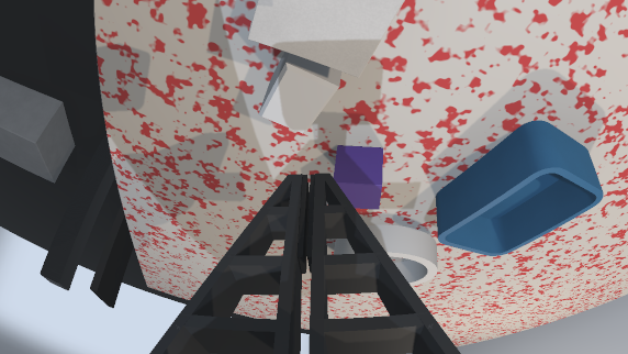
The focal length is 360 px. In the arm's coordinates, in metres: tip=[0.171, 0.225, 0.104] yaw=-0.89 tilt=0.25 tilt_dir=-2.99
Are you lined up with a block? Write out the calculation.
Block: at (299, 91)
Spot straight below the gripper: (327, 84)
Error right in the image ≈ -0.012 m
Error up in the image ≈ -0.003 m
Image right, in the arm's axes = (cos(yaw), sin(yaw)) = (cos(-0.89), sin(-0.89)) = (0.629, -0.777)
Image up, in the arm's axes = (-sin(yaw), cos(yaw)) = (0.777, 0.629)
Move = error right * image right + error up * image up = -0.012 * (0.629, -0.777) + (-0.003) * (0.777, 0.629) = (-0.010, 0.007) m
Goal = tip + move = (0.171, 0.225) + (-0.010, 0.007) = (0.161, 0.232) m
Distance to move = sqrt((-0.010)^2 + 0.007^2) = 0.012 m
Lined up (within 0.02 m)? 0.012 < 0.02, so yes
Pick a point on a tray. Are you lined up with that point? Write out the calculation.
Tray: at (525, 206)
Spot straight below the gripper: (327, 84)
Error right in the image ≈ 0.134 m
Error up in the image ≈ -0.117 m
Image right, in the arm's axes = (cos(yaw), sin(yaw)) = (cos(-0.89), sin(-0.89)) = (0.629, -0.777)
Image up, in the arm's axes = (-sin(yaw), cos(yaw)) = (0.777, 0.629)
Move = error right * image right + error up * image up = 0.134 * (0.629, -0.777) + (-0.117) * (0.777, 0.629) = (-0.007, -0.178) m
Goal = tip + move = (0.171, 0.225) + (-0.007, -0.178) = (0.164, 0.047) m
Distance to move = sqrt((-0.007)^2 + (-0.178)^2) = 0.178 m
Lined up (within 0.02 m)? 0.178 >= 0.02, so no
